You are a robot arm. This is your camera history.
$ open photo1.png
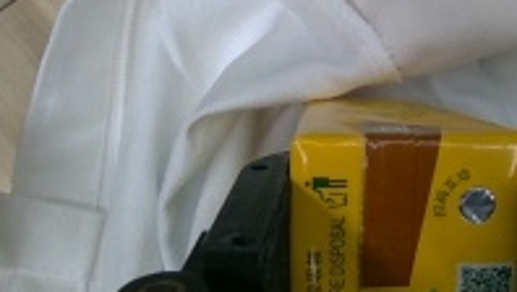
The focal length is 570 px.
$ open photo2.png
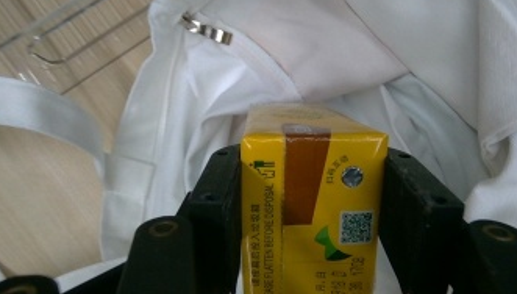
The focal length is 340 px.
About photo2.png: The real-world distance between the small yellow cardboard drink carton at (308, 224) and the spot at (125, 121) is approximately 17.3 cm.
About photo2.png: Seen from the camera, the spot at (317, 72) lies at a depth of 20.7 cm.
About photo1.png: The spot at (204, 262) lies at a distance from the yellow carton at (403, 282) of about 2.9 cm.
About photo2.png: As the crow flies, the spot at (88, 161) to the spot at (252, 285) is 19.6 cm.
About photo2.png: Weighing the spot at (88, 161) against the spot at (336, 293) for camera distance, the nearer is the spot at (336, 293).
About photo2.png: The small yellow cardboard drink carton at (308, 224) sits 8.1 cm from the camera.
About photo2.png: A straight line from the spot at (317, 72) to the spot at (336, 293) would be 14.9 cm long.
